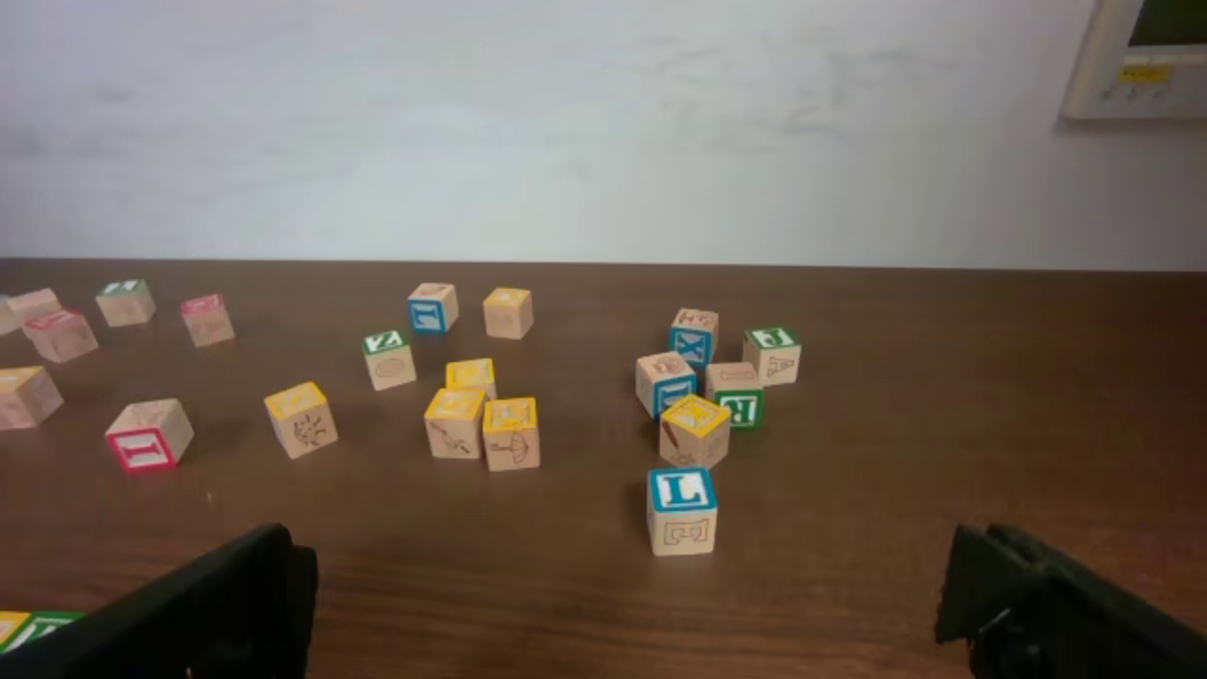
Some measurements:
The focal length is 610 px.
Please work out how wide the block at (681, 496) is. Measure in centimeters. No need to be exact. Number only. 3
